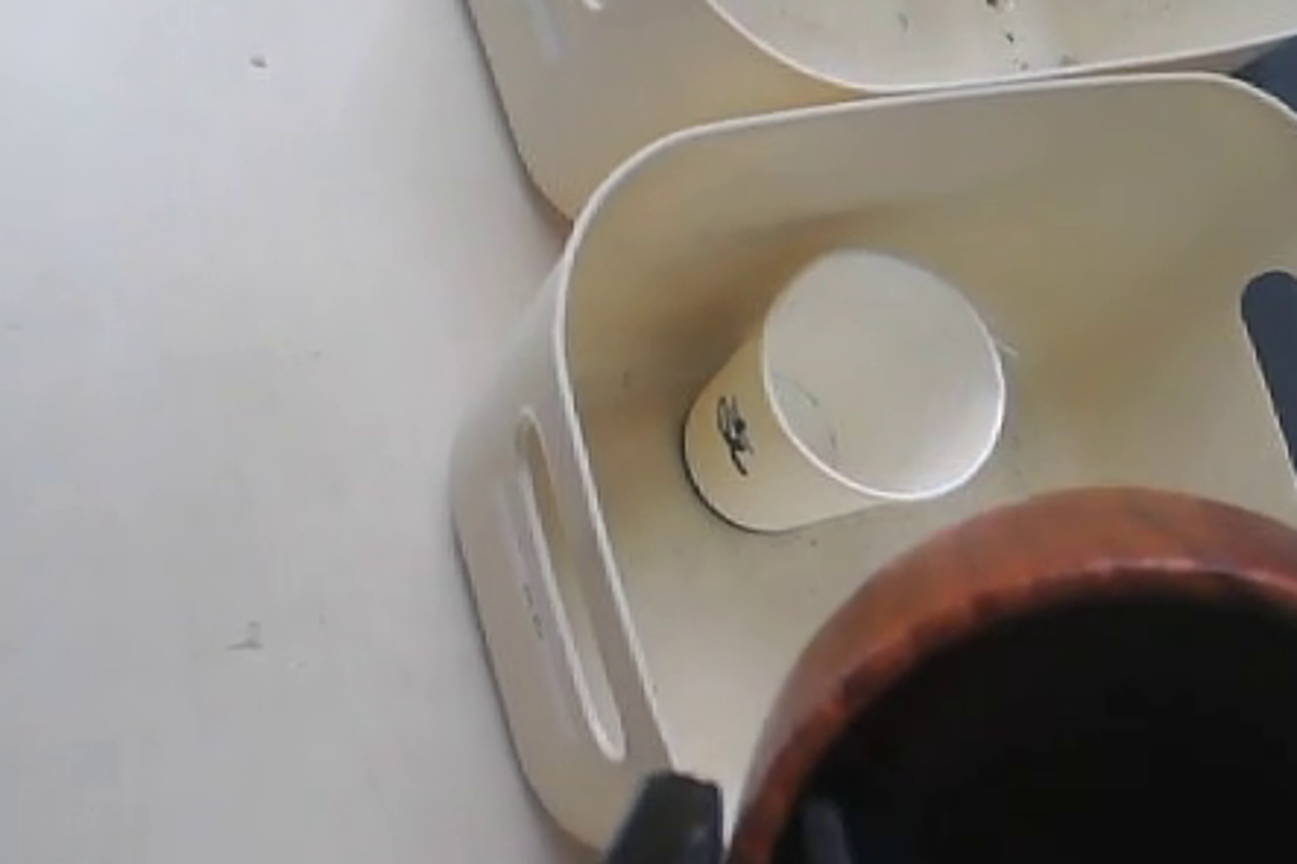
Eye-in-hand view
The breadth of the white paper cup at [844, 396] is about 6.8 centimeters.
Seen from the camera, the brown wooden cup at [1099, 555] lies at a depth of 10.5 centimeters.
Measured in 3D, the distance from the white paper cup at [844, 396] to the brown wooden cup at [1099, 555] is 35.4 centimeters.
